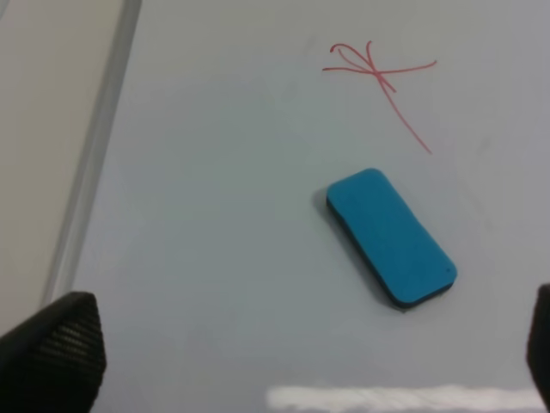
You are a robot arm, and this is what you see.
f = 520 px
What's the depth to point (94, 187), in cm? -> Roughly 42.0 cm.
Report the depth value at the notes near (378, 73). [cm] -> Roughly 45.1 cm.
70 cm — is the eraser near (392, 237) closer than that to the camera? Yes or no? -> Yes.
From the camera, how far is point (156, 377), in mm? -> Roughly 350 mm.
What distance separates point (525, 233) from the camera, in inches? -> Roughly 15.0 in.
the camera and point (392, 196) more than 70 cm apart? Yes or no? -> No.
